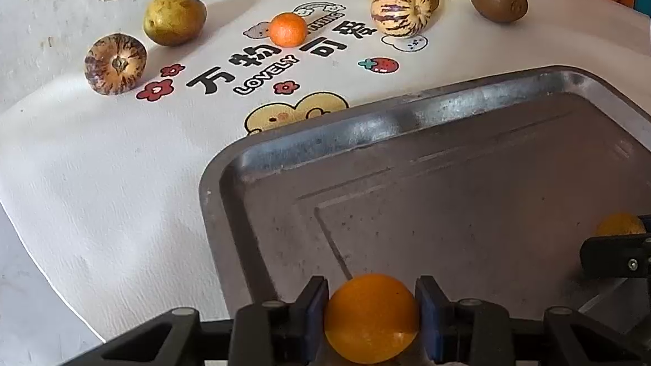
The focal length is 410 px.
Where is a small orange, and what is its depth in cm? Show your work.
Pixel: (372, 318)
Edges: (339, 287), (402, 350)
Size in pixels = sqrt((402 - 339)^2 + (350 - 287)^2) = 89 px
Real size ≈ 3.1 cm
Depth = focal length * real size / size in pixels = 410 * 3.1 / 89 = 14.3 cm
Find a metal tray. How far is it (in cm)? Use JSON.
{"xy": [480, 185], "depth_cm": 22.8}
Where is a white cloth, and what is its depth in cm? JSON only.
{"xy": [94, 178], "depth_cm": 22.0}
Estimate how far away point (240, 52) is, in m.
0.335
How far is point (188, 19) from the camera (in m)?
0.321
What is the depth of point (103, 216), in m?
0.200
